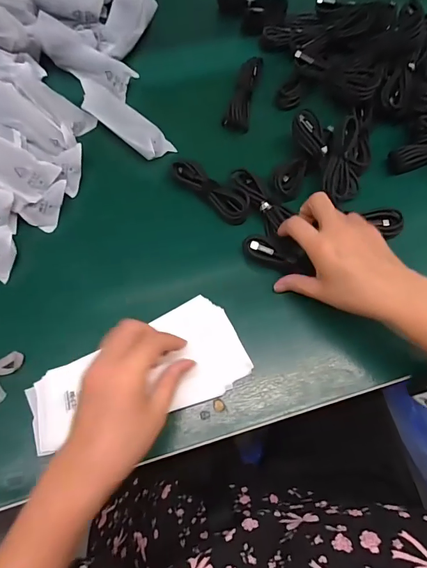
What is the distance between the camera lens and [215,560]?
226 mm

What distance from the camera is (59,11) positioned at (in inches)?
20.15

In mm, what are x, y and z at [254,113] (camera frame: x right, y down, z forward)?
(59, -243, 532)

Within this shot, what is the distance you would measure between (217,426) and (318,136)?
1.124 ft

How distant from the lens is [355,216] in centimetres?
38.4

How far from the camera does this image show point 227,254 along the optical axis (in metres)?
0.449

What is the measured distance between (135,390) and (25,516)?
11.2 centimetres

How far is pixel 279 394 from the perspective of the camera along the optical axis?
370 millimetres

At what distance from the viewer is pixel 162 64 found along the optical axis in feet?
1.790

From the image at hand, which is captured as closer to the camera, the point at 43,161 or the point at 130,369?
the point at 130,369

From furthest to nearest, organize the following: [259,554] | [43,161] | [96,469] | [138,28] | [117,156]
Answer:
1. [138,28]
2. [117,156]
3. [43,161]
4. [96,469]
5. [259,554]

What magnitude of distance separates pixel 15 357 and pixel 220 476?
9.96 inches

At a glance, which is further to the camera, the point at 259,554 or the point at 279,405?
the point at 279,405

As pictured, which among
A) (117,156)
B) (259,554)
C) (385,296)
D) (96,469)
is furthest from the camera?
(117,156)

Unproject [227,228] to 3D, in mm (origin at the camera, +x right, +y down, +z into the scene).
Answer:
(17, -67, 452)

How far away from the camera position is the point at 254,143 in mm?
537

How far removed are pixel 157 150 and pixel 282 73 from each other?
0.215m

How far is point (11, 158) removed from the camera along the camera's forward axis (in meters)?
0.415

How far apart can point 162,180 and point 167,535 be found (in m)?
0.383

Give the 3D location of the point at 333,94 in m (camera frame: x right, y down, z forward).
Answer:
(0.157, -0.249, 0.491)

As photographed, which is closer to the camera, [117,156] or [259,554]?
[259,554]

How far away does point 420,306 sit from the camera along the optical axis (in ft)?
1.033

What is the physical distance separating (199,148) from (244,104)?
9.0 cm
